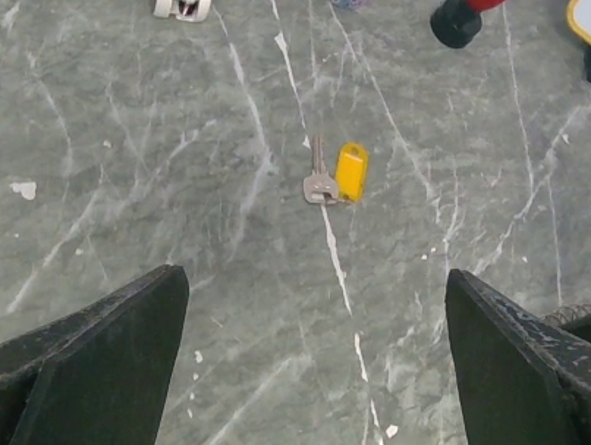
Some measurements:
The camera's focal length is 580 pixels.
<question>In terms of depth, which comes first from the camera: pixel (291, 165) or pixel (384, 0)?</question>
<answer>pixel (291, 165)</answer>
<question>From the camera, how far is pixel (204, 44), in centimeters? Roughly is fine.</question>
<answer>41</answer>
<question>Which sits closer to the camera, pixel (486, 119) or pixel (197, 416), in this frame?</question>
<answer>pixel (197, 416)</answer>
